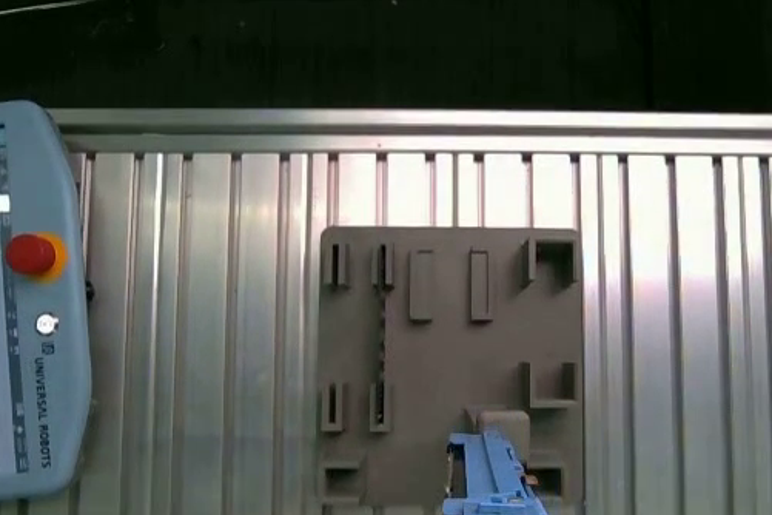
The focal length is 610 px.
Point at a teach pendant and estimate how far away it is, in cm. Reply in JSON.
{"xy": [10, 307], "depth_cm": 44.4}
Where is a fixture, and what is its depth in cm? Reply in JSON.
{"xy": [449, 353], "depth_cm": 47.7}
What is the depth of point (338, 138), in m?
0.497
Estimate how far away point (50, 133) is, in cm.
45.3
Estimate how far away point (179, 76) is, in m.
1.308
